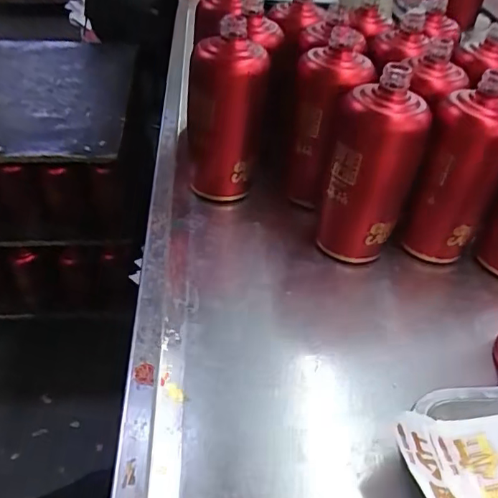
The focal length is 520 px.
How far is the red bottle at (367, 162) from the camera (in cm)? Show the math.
Edges: (396, 62), (354, 263)
Actual size: about 20.3 cm
Size in the image = sqrt((396 - 354)^2 + (263 - 62)^2) = 205 px
Distance = focal length * actual size / size in the image = 520 * 20.3 / 205 = 51.5 cm
